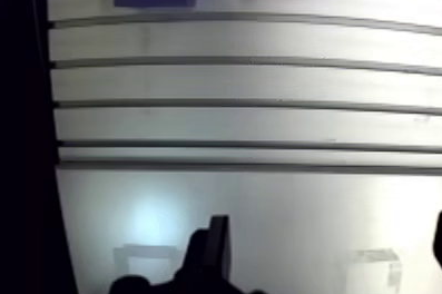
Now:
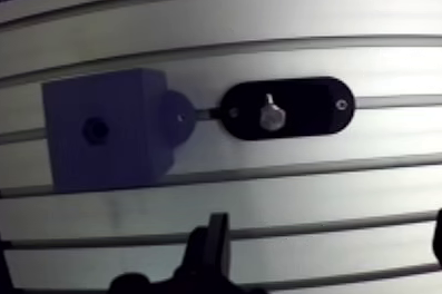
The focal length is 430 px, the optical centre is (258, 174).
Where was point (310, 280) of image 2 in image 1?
[285, 102]
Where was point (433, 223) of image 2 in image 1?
[381, 72]
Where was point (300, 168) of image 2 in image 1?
[285, 17]
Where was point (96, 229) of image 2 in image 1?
[129, 51]
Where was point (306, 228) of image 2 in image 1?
[285, 62]
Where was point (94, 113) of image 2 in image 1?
out of view
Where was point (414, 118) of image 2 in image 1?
out of view
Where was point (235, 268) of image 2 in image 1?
[230, 86]
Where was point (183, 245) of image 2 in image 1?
[194, 65]
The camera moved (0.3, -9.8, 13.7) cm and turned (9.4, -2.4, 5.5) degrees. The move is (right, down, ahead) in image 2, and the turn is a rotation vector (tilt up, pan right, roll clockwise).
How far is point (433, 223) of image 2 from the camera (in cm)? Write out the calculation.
In image 1: (381, 72)
Lens distortion: too large to triangulate
Estimated depth ≈ 35.4 cm
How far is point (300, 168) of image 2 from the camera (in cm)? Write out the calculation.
In image 1: (285, 17)
Lens distortion: too large to triangulate
Estimated depth ≈ 34.8 cm
